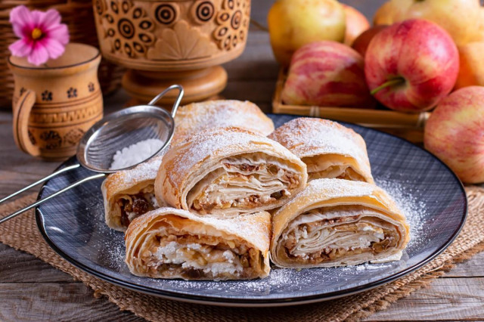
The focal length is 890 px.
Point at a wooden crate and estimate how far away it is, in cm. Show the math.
Position in the image: (357, 115)
Opposite edges: (274, 98), (422, 128)
Apparent size = √((422 − 274)² + (128 − 98)²) = 151 px
Actual size ≈ 12.2 cm
Distance = focal length × actual size ÷ apparent size = 890 × 12.2 ÷ 151 = 71.9 cm
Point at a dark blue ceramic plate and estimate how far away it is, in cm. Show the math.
Position in the image: (281, 287)
Opposite edges: (57, 251), (466, 212)
Apparent size = √((466 − 57)² + (251 − 212)²) = 411 px
Actual size ≈ 25.9 cm
Distance = focal length × actual size ÷ apparent size = 890 × 25.9 ÷ 411 = 56.1 cm
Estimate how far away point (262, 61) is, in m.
0.95
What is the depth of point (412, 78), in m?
0.69
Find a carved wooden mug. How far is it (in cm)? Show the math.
Position in the image: (55, 102)
Opposite edges: (32, 155), (81, 44)
Apparent size = √((81 − 32)² + (155 − 44)²) = 121 px
Actual size ≈ 9.5 cm
Distance = focal length × actual size ÷ apparent size = 890 × 9.5 ÷ 121 = 69.9 cm
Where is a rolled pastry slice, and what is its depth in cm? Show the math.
Position in the image: (229, 173)
Opposite edges: (156, 176), (305, 171)
Apparent size = √((305 − 156)² + (176 − 171)²) = 149 px
Actual size ≈ 9.3 cm
Distance = focal length × actual size ÷ apparent size = 890 × 9.3 ÷ 149 = 55.6 cm
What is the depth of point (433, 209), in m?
0.59
